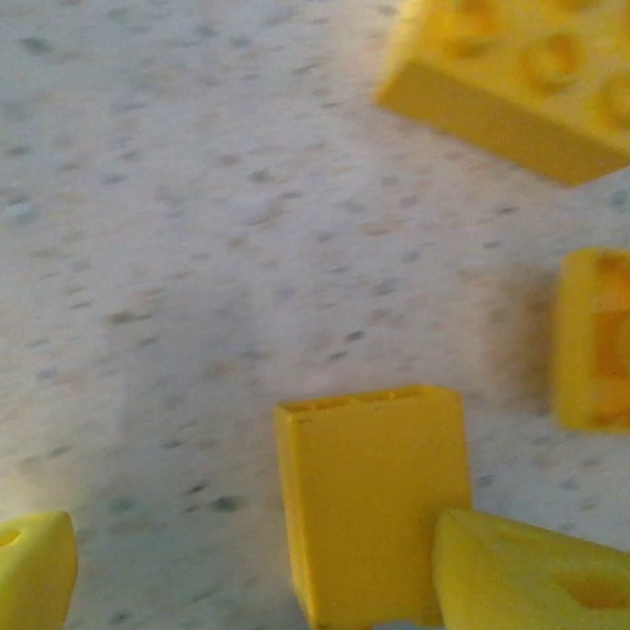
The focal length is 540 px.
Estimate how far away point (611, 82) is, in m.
0.094
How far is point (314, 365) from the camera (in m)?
0.107
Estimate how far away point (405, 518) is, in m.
0.093
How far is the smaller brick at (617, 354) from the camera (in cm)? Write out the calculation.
Real span ≈ 3.1 cm
Opposite edges: (617, 250), (617, 431)
Span in pixels = 431 - 250 = 181 px
Distance from the camera = focal length × real span / span in pixels = 540 × 3.1 / 181 = 9.2 cm
